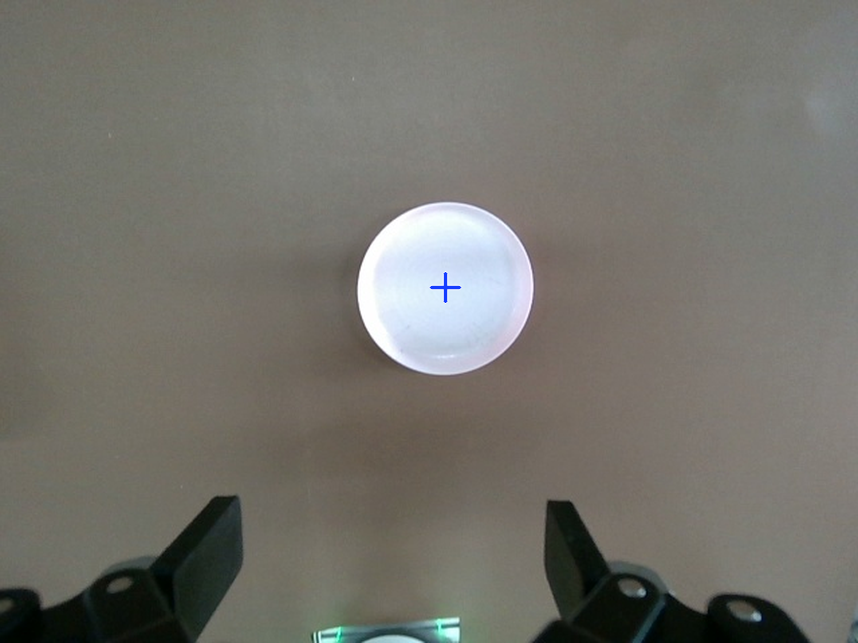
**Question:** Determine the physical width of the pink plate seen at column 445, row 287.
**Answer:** About 18.7 cm.

